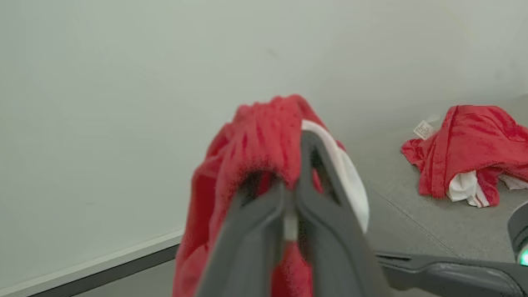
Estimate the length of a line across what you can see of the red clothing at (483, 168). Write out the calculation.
Real size ≈ 14.9 cm
Edge pixels: (459, 106), (497, 202)
Size in pixels = √((497 - 459)² + (202 - 106)²) = 103 px
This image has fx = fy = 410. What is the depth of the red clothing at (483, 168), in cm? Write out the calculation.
Depth = focal length · real size / size in pixels = 410 · 14.9 / 103 = 59.3 cm
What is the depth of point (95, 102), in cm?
64.0
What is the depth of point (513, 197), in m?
0.57
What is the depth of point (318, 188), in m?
0.09
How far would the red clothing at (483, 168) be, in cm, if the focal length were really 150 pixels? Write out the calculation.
Depth = focal length · real size / size in pixels = 150 · 14.9 / 103 = 21.7 cm
